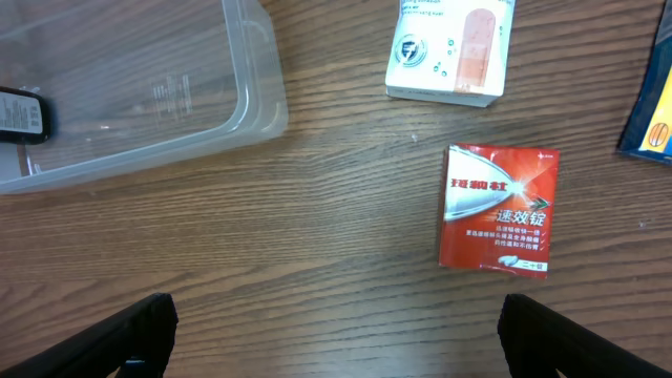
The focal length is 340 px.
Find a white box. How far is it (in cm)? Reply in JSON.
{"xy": [446, 68], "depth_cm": 22.8}
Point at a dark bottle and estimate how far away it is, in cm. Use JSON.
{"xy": [24, 108], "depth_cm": 32.5}
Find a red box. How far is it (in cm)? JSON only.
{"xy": [500, 179], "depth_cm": 22.8}
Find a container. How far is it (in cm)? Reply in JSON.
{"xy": [152, 71], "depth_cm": 32.3}
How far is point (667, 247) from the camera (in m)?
0.234
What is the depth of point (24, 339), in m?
0.372
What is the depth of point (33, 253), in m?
0.365
